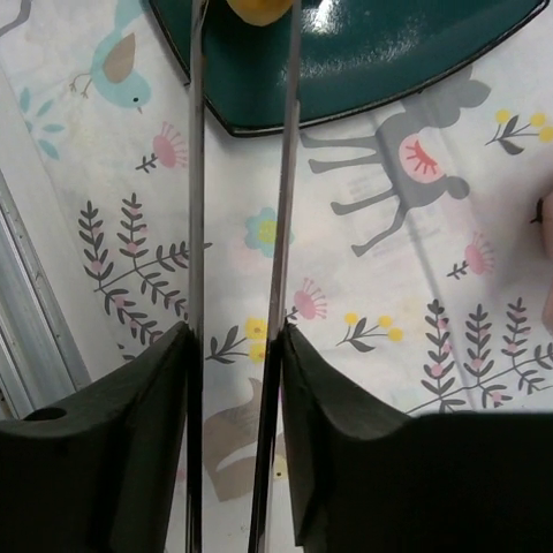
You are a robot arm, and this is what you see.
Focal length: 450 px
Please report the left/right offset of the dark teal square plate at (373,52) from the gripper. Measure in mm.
Around 64 mm to the right.
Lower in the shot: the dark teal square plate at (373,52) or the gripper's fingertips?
The gripper's fingertips are lower in the shot.
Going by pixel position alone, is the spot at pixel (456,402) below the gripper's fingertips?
Yes.
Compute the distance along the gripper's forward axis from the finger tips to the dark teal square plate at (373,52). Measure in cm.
14.6 cm.
